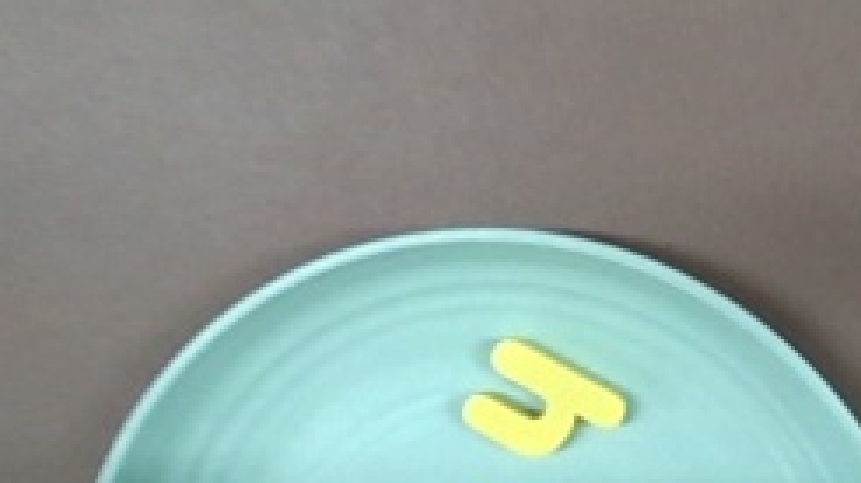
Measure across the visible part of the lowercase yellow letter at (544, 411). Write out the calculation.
Real span ≈ 2.4 cm
Opposite edges: (522, 453), (570, 364)
Span in pixels = sqrt((570 - 522)^2 + (453 - 364)^2) = 101 px
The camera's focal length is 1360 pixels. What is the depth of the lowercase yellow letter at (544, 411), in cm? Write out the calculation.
Distance = focal length * real span / span in pixels = 1360 * 2.4 / 101 = 32.3 cm
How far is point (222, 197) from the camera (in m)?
0.331
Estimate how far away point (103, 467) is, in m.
0.313
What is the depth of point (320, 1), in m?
0.323
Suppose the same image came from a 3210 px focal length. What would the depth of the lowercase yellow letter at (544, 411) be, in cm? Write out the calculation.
Distance = focal length * real span / span in pixels = 3210 * 2.4 / 101 = 76.3 cm
